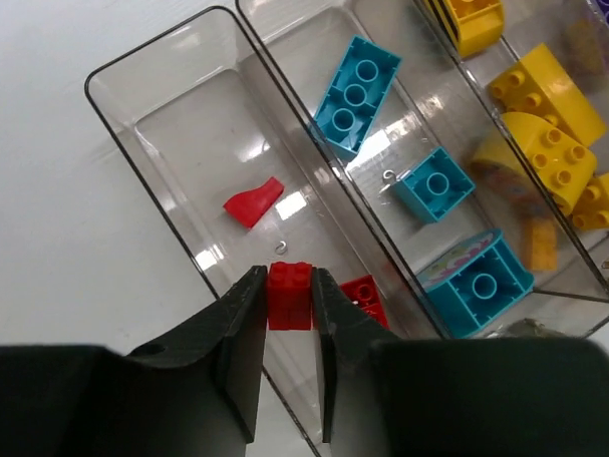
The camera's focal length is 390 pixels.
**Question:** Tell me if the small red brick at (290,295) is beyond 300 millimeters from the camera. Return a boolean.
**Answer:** false

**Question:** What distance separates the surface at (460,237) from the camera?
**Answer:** approx. 245 millimeters

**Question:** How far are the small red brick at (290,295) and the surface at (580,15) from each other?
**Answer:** approx. 214 millimeters

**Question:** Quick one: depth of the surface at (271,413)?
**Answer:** approx. 228 millimeters

